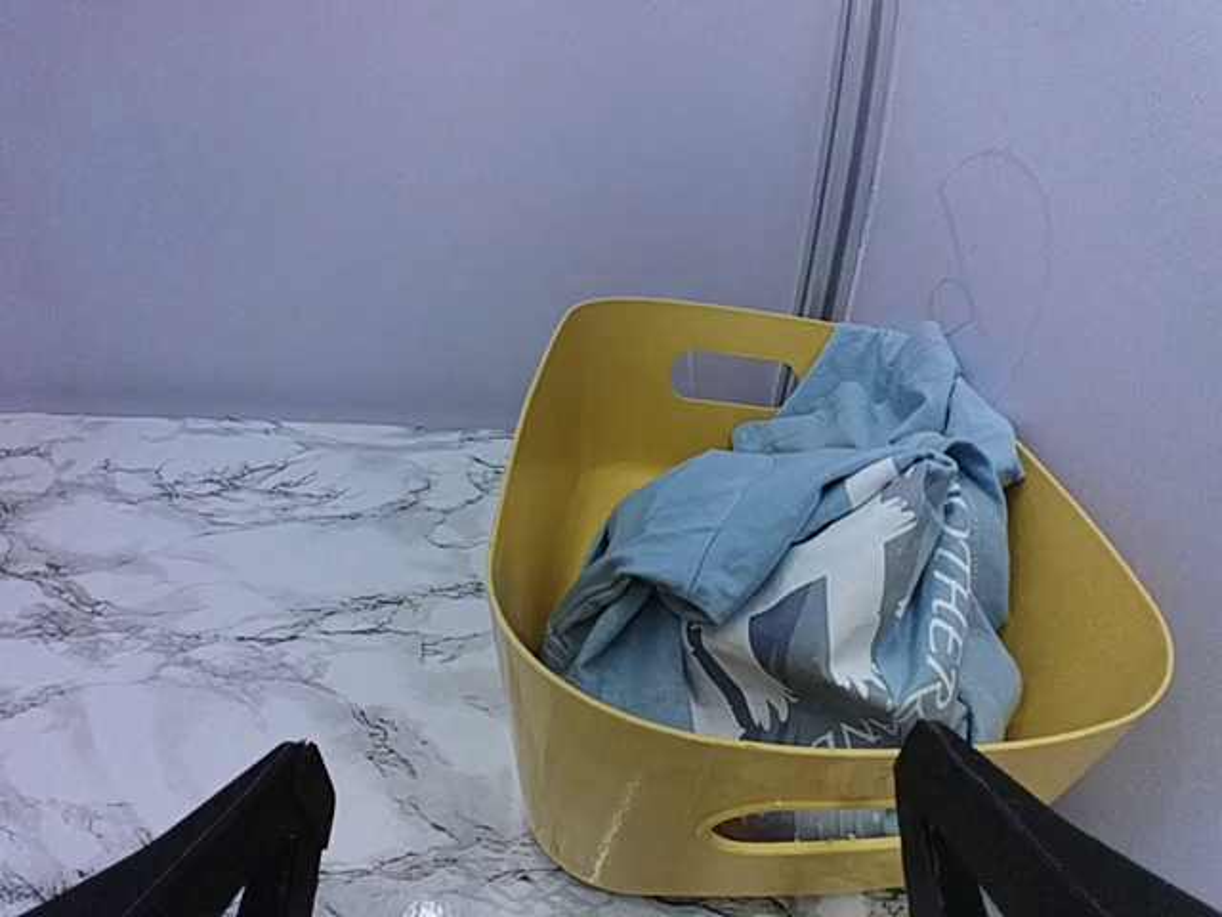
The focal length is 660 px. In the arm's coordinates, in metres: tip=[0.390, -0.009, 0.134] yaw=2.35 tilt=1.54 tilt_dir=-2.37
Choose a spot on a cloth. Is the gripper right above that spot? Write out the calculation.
Cloth: pixel (799, 591)
Going straight down, the gripper lands: below the picture
Offset right in the picture ≈ 0.069 m
Offset up in the picture ≈ 0.099 m
Picture right, in the arm's axes = (cos(yaw), sin(yaw)) = (cos(2.35), sin(2.35)) = (-0.703, 0.711)
Picture up, in the arm's axes = (-sin(yaw), cos(yaw)) = (-0.711, -0.703)
Move = offset right * picture right + offset up * picture up = 0.069 * (-0.703, 0.711) + 0.099 * (-0.711, -0.703) = (-0.119, -0.021) m
Goal = tip + move = (0.390, -0.009) + (-0.119, -0.021) = (0.271, -0.030) m
Distance to move = sqrt((-0.119)^2 + (-0.021)^2) = 0.121 m
Lined up (within 0.02 m)? 0.121 >= 0.02, so no
